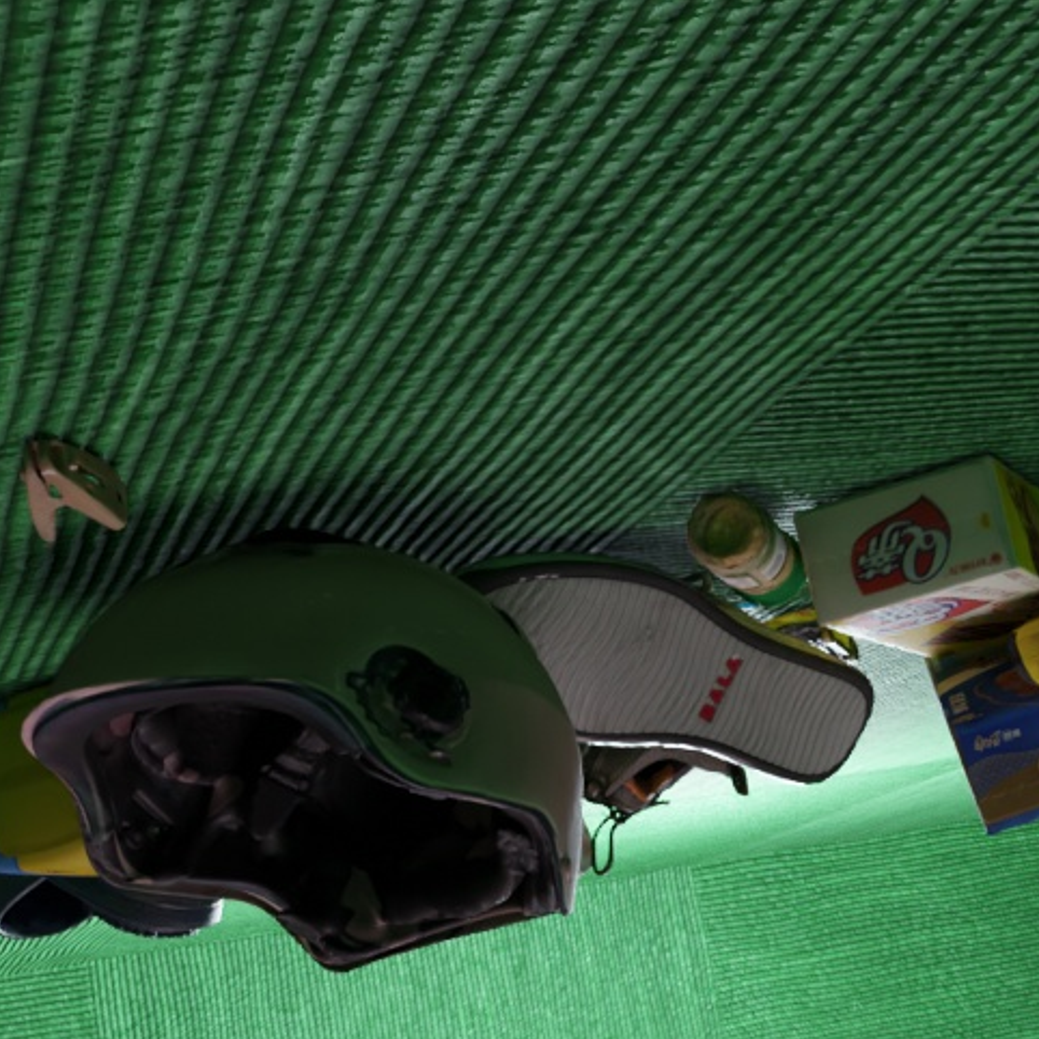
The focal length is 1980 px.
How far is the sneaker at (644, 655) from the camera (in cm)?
106.0
